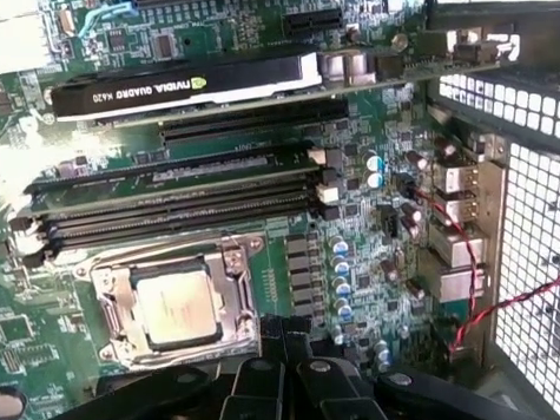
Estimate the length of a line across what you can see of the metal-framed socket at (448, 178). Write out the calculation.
Real span ≈ 2.1 cm
Edges: (433, 178), (476, 178)
Span in pixels = 476 - 433 = 43 px
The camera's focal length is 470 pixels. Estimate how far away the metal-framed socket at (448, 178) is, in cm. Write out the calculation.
Distance = focal length · real span / span in pixels = 470 · 2.1 / 43 = 23.0 cm
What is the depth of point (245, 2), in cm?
20.9
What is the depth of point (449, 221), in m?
0.242
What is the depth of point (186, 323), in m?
0.260
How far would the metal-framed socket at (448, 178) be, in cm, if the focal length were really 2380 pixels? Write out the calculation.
Distance = focal length · real span / span in pixels = 2380 · 2.1 / 43 = 116.2 cm
